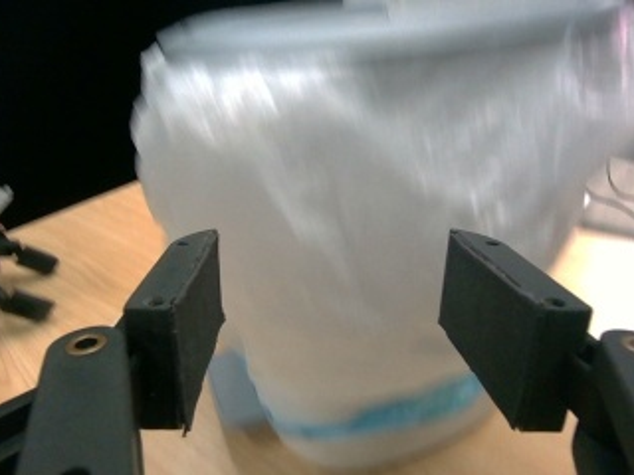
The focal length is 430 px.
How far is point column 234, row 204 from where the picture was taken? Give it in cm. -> approx. 14.2 cm
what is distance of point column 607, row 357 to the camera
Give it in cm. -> approx. 6.5 cm
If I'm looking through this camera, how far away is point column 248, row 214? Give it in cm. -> approx. 14.2 cm
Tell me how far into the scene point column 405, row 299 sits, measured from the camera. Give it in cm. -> approx. 15.7 cm
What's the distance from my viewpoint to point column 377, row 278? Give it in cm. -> approx. 15.2 cm
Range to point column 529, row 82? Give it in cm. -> approx. 15.0 cm
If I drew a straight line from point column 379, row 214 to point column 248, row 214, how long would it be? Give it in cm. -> approx. 4.3 cm
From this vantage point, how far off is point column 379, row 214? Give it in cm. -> approx. 14.3 cm
